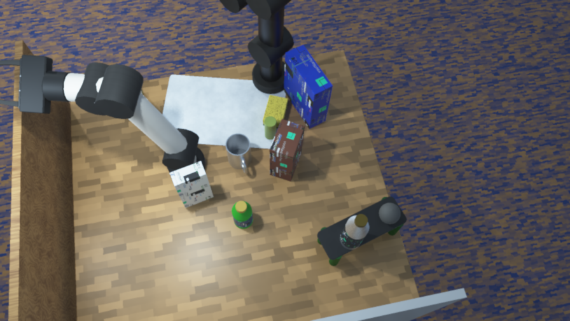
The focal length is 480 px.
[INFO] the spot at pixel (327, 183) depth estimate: 1.46 m.
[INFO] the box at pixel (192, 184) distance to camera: 1.29 m.
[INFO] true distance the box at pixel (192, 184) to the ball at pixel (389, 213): 0.53 m.
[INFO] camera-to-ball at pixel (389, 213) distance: 1.27 m.
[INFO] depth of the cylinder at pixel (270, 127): 1.44 m.
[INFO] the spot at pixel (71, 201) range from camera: 1.49 m.
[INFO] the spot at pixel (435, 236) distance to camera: 2.35 m.
